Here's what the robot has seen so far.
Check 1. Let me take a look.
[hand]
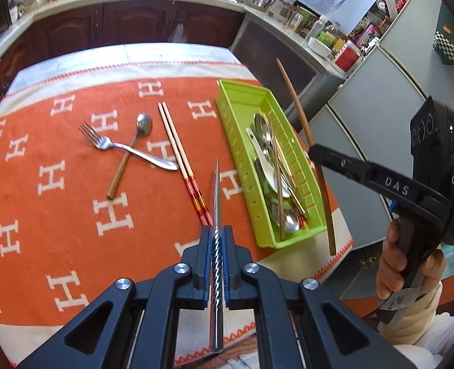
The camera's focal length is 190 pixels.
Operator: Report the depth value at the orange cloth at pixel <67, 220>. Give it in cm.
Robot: 16.9 cm.
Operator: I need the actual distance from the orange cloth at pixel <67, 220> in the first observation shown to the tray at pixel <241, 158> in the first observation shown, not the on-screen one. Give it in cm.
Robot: 25.1 cm.
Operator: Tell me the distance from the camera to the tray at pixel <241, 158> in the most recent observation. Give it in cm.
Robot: 27.5 cm.
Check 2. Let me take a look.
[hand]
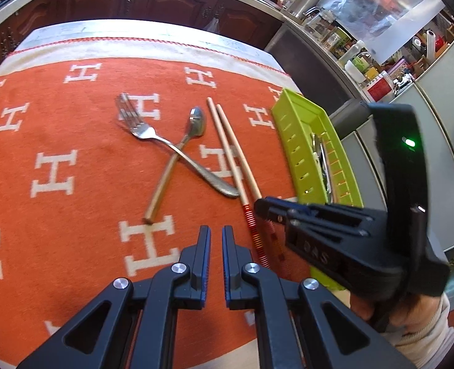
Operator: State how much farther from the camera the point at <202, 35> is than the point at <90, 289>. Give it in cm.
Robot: 24.1 cm.
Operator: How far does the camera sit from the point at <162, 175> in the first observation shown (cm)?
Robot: 24.5 cm.
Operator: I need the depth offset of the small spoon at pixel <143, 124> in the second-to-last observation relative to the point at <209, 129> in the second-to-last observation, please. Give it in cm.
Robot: -5.6 cm.
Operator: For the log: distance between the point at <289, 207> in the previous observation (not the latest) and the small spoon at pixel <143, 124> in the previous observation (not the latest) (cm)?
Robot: 25.6 cm.
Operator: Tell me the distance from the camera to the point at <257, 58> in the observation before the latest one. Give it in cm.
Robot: 80.4 cm.
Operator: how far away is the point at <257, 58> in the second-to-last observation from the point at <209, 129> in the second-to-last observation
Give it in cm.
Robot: 75.4 cm.
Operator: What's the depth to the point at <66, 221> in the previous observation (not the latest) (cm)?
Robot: 16.7 cm.
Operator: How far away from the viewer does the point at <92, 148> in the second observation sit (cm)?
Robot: 14.5 cm.
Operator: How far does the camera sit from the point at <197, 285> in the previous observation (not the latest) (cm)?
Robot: 7.4 cm.
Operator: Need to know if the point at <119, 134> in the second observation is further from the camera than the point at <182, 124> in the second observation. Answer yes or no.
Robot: No.
